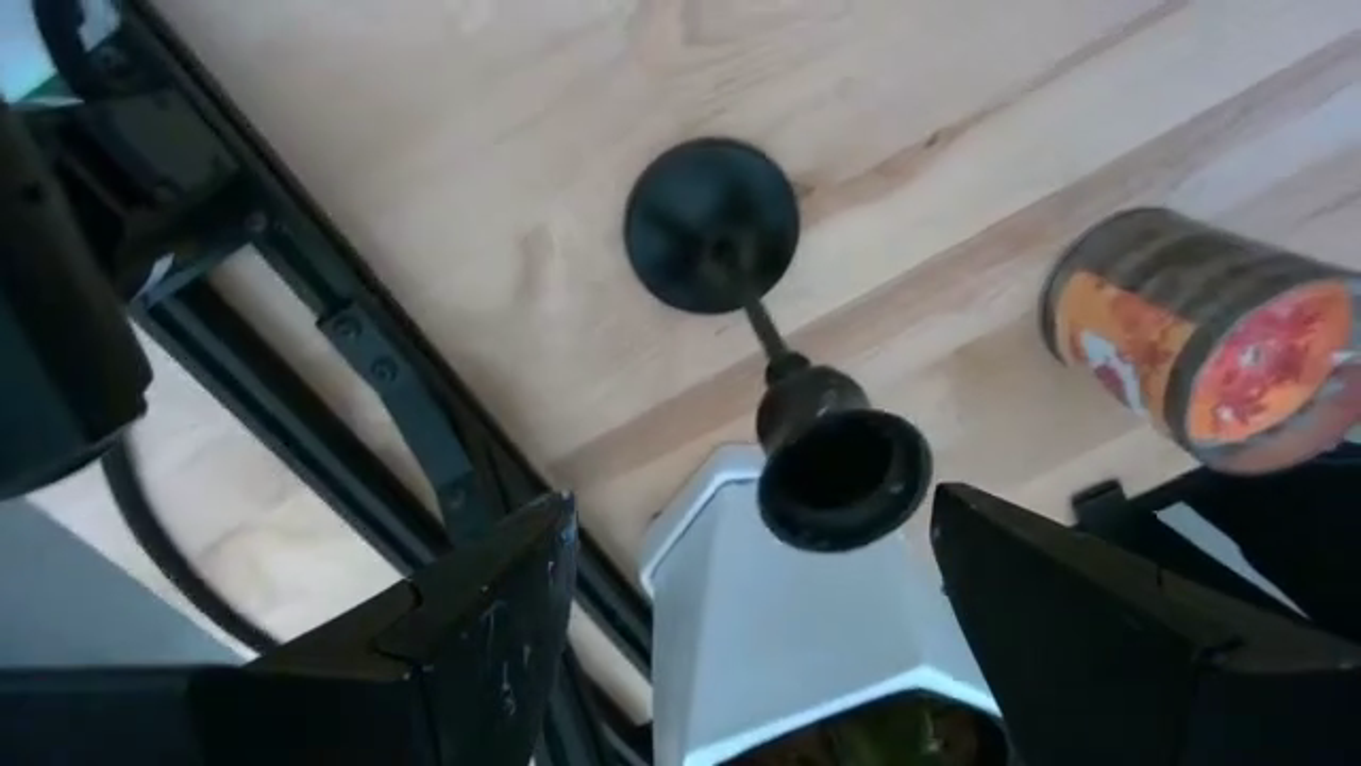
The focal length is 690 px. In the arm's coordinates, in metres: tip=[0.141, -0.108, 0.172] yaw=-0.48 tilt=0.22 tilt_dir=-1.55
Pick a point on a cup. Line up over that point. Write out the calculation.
Cup: at (817, 422)
Where the gripper would land: (663, 197)
Offset right in the image ≈ 0.019 m
Offset up in the image ≈ -0.001 m
Image right, in the arm's axes = (cos(yaw), sin(yaw)) = (cos(-0.48), sin(-0.48)) = (0.887, -0.462)
Image up, in the arm's axes = (-sin(yaw), cos(yaw)) = (0.462, 0.887)
Move = offset right × image right + offset up × image up = 0.019 × (0.887, -0.462) + (-0.001) × (0.462, 0.887) = (0.016, -0.010) m
Goal = tip + move = (0.141, -0.108) + (0.016, -0.010) = (0.157, -0.118) m
Length of the move = √(0.016² + (-0.010)²) = 0.019 m
Already lined up (within 0.02 m)? 0.019 < 0.02, so yes
